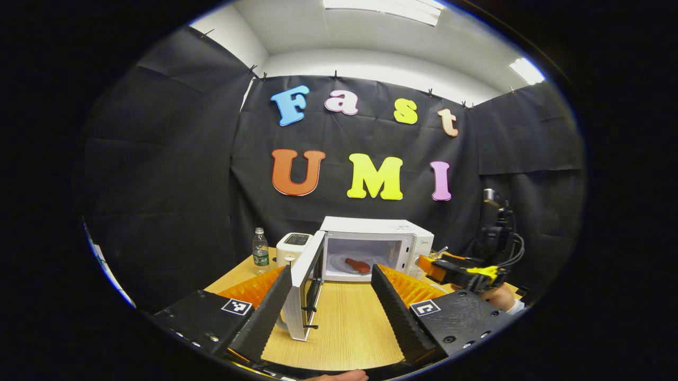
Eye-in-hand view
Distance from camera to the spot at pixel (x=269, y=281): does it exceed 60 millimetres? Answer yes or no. yes
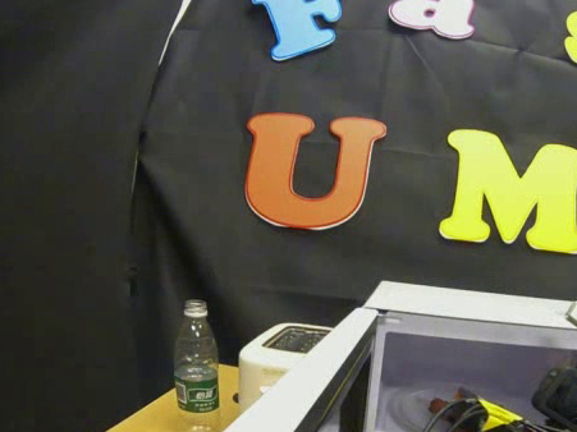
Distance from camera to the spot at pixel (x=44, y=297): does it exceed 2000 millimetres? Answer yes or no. no
